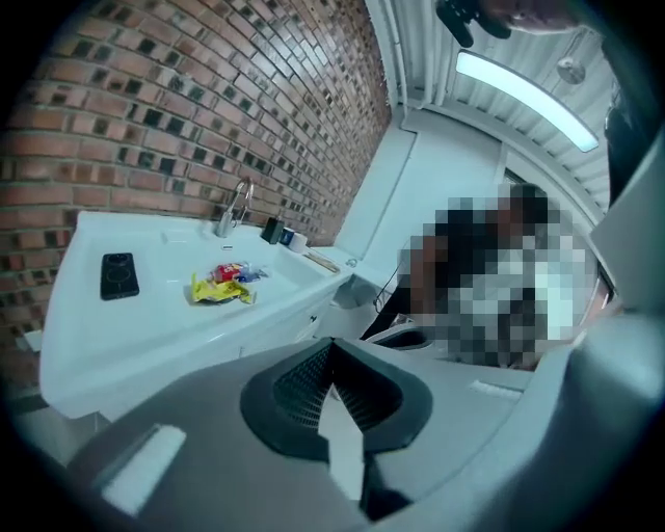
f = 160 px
Relative to the camera, point <446, 145> sits at a depth of one hundred twenty-three centimetres.
Relative to the camera, point <207, 341> sits at a depth of eighteen centimetres.
Relative to the camera, point <258, 263> sits at a depth of sixty-seven centimetres.
Relative to the camera, point <296, 239> sits at a depth of eighty-five centimetres.
Relative to the camera, point <290, 351> sits at a depth of eight centimetres.
Relative to the camera, point <457, 144> sits at a depth of one hundred eighteen centimetres.
